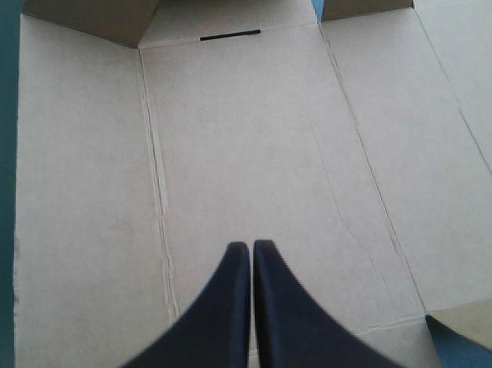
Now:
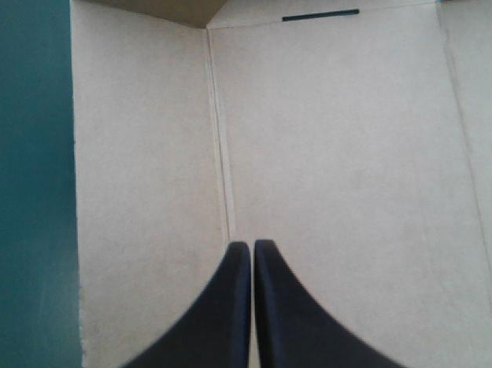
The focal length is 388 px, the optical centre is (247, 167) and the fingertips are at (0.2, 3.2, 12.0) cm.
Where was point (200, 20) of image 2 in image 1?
[131, 39]
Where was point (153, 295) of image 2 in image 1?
[89, 254]
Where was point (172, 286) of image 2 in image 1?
[107, 249]
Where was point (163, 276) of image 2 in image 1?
[98, 240]
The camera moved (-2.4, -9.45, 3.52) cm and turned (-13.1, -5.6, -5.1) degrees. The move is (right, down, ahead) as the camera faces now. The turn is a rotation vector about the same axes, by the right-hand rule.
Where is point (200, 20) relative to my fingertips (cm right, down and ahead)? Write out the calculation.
Same point in image 1: (131, 39)
Lens distortion: small
Corrected for the turn = (131, 39) rotated by (13.1, 5.6, 5.1) degrees = (178, -74)
Disparity in y = -74 - 20 = -94 px
Pixels from centre = -74 - 167 = -241 px
Depth = (focal length × move down - pixels from centre × move ahead) / disparity = (388 × (-9.45) - (-241) × 3.52) / (-94) = (-3666.6 - (-848.32)) / (-94) = -2818.28 / (-94) = 30.0 cm
Right of the camera = (x - centre x) × depth / focal length = (200 - 247) × 30.0 / 388 = -3.6 cm
Down from the camera = (y - centre y) × depth / focal length = (20 - 167) × 30.0 / 388 = -11.4 cm
Offset = (right, down, depth) - fingertips = (-3.6, -11.4, 30.0) - (0.2, 3.2, 12.0) = (-3.8, -14.6, 18.0) cm
Between the fingers? no
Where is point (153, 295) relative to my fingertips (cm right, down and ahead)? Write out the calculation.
Same point in image 1: (89, 254)
Lens distortion: small
Corrected for the turn = (89, 254) rotated by (13.1, 5.6, 5.1) degrees = (132, 151)
Disparity in y = 151 - 295 = -144 px
Pixels from centre = 151 - 167 = -16 px
Depth = (focal length × move down - pixels from centre × move ahead) / disparity = (388 × (-9.45) - (-16) × 3.52) / (-144) = (-3666.6 - (-56.32)) / (-144) = -3610.28 / (-144) = 25.1 cm
Right of the camera = (x - centre x) × depth / focal length = (153 - 247) × 25.1 / 388 = -6.1 cm
Down from the camera = (y - centre y) × depth / focal length = (295 - 167) × 25.1 / 388 = 8.3 cm
Offset = (right, down, depth) - fingertips = (-6.1, 8.3, 25.1) - (0.2, 3.2, 12.0) = (-6.3, 5.1, 13.1) cm
Between the fingers? no
